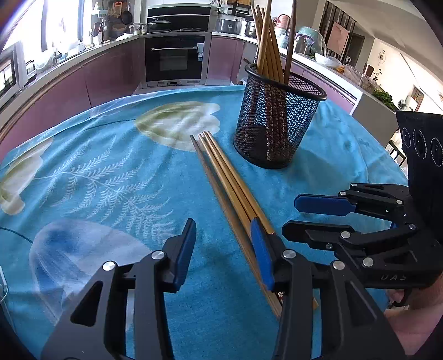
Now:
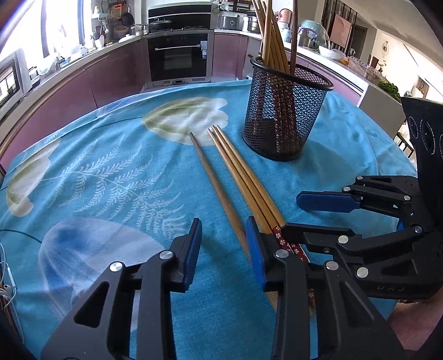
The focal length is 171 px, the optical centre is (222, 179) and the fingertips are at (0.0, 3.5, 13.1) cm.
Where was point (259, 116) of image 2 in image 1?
[251, 124]
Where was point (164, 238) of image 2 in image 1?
[153, 242]
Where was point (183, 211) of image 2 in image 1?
[172, 217]
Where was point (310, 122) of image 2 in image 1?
[302, 131]
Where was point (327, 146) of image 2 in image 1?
[319, 154]
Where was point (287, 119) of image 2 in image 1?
[278, 128]
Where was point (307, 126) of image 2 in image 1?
[298, 135]
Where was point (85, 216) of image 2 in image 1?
[75, 218]
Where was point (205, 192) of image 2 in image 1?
[195, 198]
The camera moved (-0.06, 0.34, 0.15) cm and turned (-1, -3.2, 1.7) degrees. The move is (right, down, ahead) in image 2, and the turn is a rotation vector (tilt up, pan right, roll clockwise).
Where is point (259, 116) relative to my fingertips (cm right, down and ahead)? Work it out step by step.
In image 1: (251, 124)
Lens distortion: small
With the camera's turn undone = (251, 124) rotated by (1, 3.2, -1.7) degrees = (259, 119)
Shift in y = 119 − 116 = 3 px, too small to triangulate
Depth ≈ 16.4 cm
Right of the camera ≈ 3.7 cm
Down from the camera ≈ -6.4 cm
Offset = (right, down, depth) − fingertips = (3.7, -6.4, 16.4) − (0.0, 3.5, 13.1) = (3.7, -9.9, 3.3) cm
Would closing now pinch that exact spot? no
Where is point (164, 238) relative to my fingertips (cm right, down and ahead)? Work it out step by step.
In image 1: (153, 242)
Lens distortion: too large to triangulate
Depth ≈ 12.4 cm
Right of the camera ≈ -4.6 cm
Down from the camera ≈ 4.7 cm
Offset = (right, down, depth) − fingertips = (-4.6, 4.7, 12.4) − (0.0, 3.5, 13.1) = (-4.6, 1.2, -0.7) cm
Would closing now pinch that exact spot? maybe
